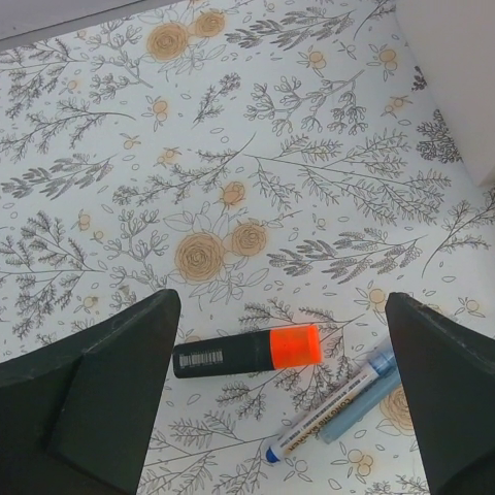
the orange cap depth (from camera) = 272 millimeters
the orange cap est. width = 33 millimeters
